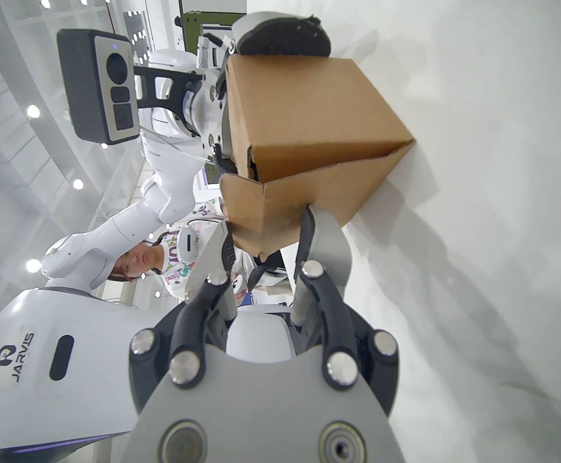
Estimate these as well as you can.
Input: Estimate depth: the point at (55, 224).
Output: ~147.7 inches
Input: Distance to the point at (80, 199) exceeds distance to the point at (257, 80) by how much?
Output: ~165.9 inches
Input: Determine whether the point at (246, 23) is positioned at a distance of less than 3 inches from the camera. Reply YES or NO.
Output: NO
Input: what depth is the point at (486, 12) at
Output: ~2.3 inches
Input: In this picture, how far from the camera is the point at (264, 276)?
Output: ~33.4 inches
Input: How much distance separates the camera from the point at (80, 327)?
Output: ~13.4 inches
